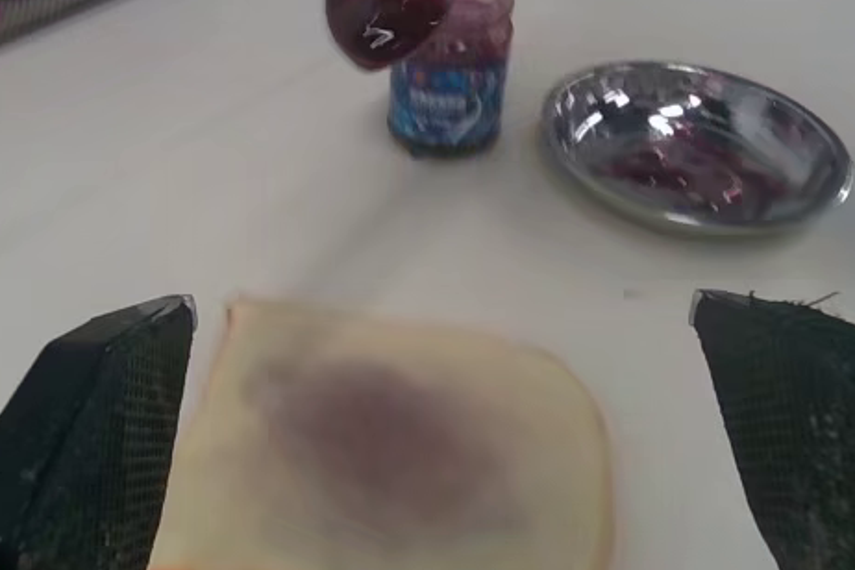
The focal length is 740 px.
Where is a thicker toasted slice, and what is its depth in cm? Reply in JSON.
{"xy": [380, 472], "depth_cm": 21.7}
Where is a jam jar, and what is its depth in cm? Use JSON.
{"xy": [446, 87], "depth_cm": 33.0}
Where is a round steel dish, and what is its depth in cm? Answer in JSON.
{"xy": [693, 148], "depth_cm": 35.6}
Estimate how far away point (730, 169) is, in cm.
34.6
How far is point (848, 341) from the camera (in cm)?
7.5
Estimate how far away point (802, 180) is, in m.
0.325
